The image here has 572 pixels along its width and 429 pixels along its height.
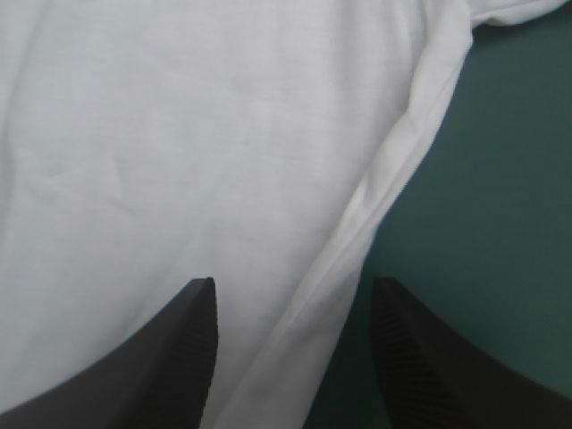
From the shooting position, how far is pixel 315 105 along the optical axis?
153 millimetres

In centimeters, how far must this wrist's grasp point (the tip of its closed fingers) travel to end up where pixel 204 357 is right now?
2.7

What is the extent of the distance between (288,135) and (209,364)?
0.254 ft

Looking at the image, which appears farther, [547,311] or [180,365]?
[547,311]

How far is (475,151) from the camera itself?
14.7 centimetres

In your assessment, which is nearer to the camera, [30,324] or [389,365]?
[389,365]

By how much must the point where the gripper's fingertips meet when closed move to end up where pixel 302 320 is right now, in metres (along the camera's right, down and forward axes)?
(0.004, 0.009, 0.021)

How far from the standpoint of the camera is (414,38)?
0.15m

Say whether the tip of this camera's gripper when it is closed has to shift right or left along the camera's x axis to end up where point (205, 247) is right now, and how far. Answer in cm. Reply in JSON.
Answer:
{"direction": "left", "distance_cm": 2.8}

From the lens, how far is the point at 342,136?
151mm

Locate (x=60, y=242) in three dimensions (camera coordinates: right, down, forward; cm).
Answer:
(-7.7, 1.7, 15.2)

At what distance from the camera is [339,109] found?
0.15 metres

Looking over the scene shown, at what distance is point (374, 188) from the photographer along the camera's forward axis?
145 mm

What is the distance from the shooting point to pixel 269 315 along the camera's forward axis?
0.14 metres

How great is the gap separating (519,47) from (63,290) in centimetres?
17.4

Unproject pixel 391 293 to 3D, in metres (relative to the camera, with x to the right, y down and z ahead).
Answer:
(0.025, 0.024, 0.106)

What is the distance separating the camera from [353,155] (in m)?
0.15

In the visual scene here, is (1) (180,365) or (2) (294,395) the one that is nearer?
(1) (180,365)

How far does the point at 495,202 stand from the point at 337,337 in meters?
0.07

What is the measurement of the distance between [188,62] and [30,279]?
0.09 m

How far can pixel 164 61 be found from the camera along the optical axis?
6.28 inches

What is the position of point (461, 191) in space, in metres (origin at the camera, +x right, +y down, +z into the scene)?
(0.058, -0.001, 0.146)

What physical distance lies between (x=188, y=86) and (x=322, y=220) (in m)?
0.07

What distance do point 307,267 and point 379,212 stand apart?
0.03 metres

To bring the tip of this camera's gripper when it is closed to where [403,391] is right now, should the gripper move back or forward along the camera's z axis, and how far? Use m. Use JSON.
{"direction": "back", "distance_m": 0.029}
